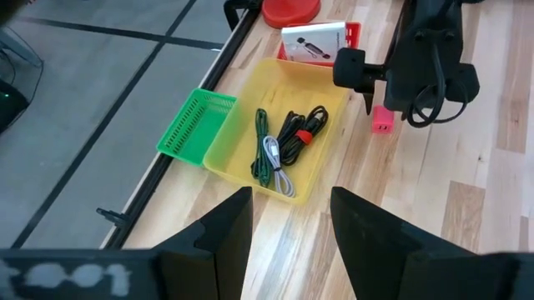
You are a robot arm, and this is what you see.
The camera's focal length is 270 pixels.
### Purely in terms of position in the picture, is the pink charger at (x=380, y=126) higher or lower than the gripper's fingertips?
higher

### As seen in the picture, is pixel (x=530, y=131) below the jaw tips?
no

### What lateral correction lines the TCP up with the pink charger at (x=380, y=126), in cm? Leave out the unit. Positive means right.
+18.3

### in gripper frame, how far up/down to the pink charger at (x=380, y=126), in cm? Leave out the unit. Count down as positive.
+6.1

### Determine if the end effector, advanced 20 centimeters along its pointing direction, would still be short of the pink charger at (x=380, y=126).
yes

